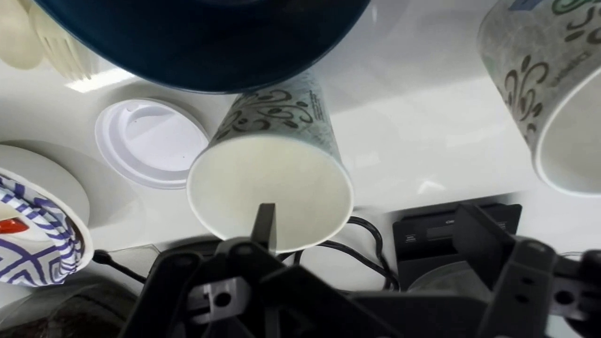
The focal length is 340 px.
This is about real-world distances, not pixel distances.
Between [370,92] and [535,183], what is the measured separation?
0.189 m

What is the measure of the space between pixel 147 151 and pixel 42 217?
86 millimetres

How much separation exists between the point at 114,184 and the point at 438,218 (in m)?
0.307

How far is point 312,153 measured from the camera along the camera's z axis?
14.7cm

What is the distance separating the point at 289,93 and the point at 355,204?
182 millimetres

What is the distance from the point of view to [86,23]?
17.1cm

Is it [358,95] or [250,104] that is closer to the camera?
[250,104]

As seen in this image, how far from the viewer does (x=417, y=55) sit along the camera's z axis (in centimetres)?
24.3

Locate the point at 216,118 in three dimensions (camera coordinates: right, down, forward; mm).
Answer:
(-68, -42, 273)

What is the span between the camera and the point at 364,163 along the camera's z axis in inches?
12.02

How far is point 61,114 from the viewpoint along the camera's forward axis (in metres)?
0.272

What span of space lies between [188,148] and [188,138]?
0.034ft

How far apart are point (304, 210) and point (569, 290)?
0.351 feet

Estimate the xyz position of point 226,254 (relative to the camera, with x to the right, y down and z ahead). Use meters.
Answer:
(-0.026, 0.028, 0.117)

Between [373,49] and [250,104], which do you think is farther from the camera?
[373,49]

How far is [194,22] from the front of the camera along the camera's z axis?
0.206 m

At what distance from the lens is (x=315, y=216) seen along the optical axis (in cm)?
17.5

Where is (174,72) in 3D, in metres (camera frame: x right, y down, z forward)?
(-0.069, -0.053, 0.184)

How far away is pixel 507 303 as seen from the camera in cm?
8.2

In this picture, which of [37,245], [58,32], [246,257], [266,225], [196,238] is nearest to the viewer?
[246,257]

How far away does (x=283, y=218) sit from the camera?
178 millimetres

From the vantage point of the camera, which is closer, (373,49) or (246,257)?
(246,257)

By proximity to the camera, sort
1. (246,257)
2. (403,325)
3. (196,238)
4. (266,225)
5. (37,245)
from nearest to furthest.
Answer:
(403,325) → (246,257) → (266,225) → (37,245) → (196,238)
